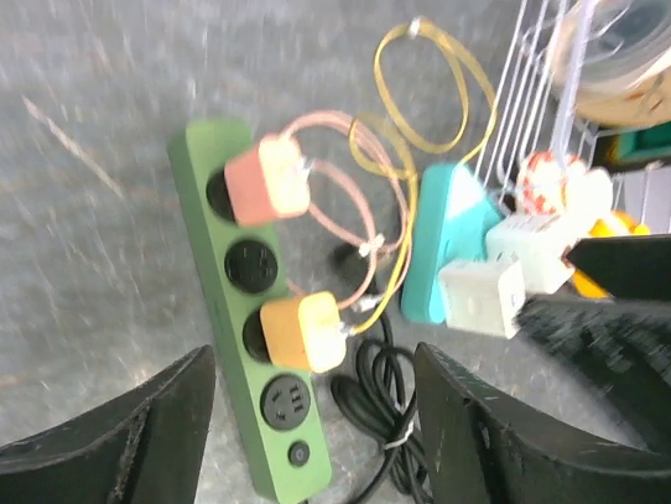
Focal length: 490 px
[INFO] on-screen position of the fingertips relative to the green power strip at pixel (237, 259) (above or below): Below.
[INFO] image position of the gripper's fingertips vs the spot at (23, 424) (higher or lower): Higher.
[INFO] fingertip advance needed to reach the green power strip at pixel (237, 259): 128 mm.
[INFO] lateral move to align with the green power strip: Left: 49 mm.
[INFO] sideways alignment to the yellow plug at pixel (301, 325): Left: 9 mm.
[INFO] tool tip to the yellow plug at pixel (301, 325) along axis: 81 mm.
